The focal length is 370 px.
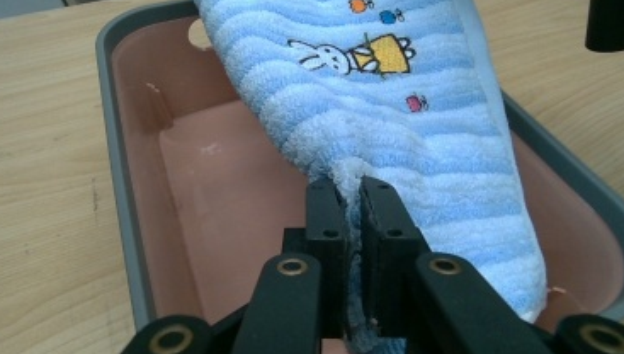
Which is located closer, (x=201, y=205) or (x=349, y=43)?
(x=349, y=43)

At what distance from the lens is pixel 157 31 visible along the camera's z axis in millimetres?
250

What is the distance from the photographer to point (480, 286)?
0.064 meters

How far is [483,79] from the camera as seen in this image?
0.544ft

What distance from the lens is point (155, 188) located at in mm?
207

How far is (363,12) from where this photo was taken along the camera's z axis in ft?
0.580

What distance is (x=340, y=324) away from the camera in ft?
0.268

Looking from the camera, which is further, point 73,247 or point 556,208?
point 73,247

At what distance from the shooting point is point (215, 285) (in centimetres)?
21.5

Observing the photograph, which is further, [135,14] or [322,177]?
[135,14]

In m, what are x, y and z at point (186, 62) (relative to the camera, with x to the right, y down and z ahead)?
(-0.093, -0.085, 0.273)

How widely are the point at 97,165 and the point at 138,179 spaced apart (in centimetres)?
12.3

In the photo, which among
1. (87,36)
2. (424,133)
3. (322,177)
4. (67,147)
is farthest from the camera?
(87,36)

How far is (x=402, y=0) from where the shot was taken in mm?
176

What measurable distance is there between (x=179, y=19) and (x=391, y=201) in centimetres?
22.5

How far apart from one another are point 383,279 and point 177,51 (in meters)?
0.244

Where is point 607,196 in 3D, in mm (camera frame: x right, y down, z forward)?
(126, 8, 156)

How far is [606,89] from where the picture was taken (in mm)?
342

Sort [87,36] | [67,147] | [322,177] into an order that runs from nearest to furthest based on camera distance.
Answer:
[322,177] < [67,147] < [87,36]

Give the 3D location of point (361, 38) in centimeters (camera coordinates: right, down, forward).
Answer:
(2.3, -6.5, 17.4)

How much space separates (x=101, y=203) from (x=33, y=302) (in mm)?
71

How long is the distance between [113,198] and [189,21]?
134 mm

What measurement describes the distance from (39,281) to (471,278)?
24.7 centimetres
